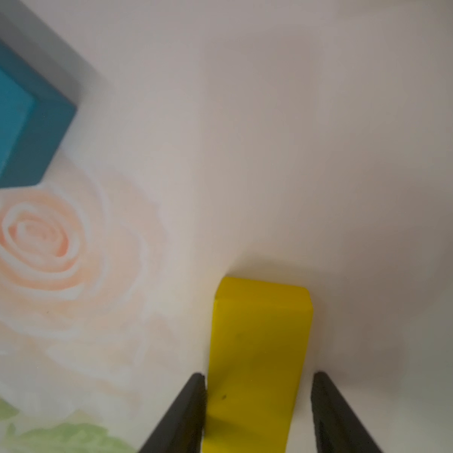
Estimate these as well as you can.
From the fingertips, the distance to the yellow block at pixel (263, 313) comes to 3.4 centimeters.
